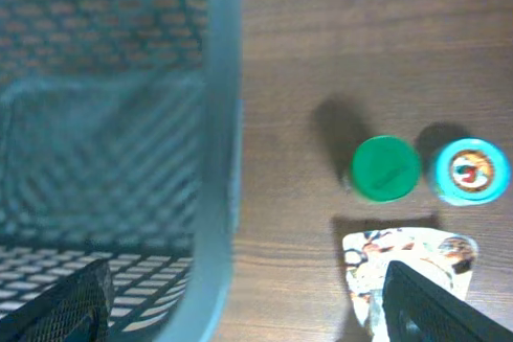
### Is the width of the green-lidded jar at (385,167) smaller than 5 centimeters? (yes/no)
No.

### Where the blue-lidded cup at (472,171) is the reference, is the green-lidded jar at (385,167) right or left of it in the photo?
left

### From what you can see on screen, is the printed pouch at (416,246) up or down from the blue-lidded cup at (472,171)?
down

